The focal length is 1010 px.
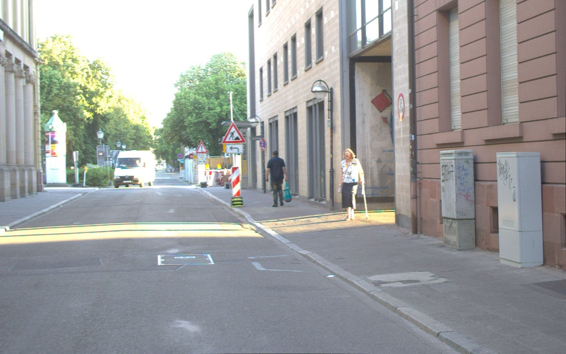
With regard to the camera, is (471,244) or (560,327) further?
(471,244)

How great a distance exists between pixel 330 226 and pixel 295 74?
60.1 ft

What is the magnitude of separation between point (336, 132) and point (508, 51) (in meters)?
14.6

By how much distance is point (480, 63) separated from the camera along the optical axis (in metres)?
15.8

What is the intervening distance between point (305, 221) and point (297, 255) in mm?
7818

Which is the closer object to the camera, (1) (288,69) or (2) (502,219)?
(2) (502,219)

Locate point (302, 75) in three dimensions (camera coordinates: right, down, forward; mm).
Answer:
(781, -3512, 36449)

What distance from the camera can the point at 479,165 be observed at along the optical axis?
1572 cm

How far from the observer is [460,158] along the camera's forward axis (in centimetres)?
1562

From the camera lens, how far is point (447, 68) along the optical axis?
17.8 metres

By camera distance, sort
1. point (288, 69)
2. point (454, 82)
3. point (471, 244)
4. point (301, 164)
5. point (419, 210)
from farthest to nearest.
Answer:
point (288, 69) → point (301, 164) → point (419, 210) → point (454, 82) → point (471, 244)

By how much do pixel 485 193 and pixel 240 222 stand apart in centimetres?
1217

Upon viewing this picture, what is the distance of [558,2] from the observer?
12645mm

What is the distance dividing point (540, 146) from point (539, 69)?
3.33ft

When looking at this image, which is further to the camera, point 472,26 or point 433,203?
point 433,203

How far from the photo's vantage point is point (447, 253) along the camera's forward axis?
15.5 metres

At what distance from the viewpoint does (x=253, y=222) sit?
2672 cm

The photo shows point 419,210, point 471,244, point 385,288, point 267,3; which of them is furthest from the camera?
point 267,3

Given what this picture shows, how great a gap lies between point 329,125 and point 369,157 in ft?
16.1

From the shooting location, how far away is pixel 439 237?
18.1m

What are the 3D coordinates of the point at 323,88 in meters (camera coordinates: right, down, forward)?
(1.19, -2.35, 28.31)

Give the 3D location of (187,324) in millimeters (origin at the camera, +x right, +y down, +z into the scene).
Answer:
(-895, 1437, 9710)

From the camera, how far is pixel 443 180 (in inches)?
711
